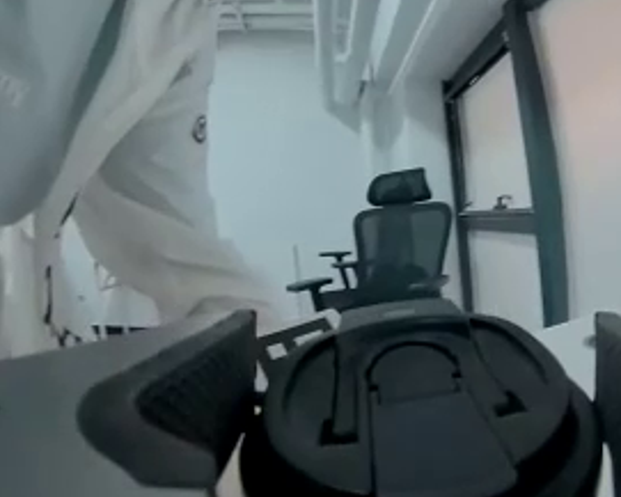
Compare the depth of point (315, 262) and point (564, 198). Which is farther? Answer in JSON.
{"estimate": "point (315, 262)"}

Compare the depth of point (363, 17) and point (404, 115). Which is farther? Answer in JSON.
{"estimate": "point (404, 115)"}

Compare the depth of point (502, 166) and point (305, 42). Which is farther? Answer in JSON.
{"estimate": "point (305, 42)"}

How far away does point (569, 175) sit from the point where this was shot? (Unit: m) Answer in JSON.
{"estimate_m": 0.99}

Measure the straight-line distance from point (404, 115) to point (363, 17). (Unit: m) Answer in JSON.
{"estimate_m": 0.73}

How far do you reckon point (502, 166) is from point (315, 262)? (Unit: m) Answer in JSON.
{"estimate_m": 1.89}

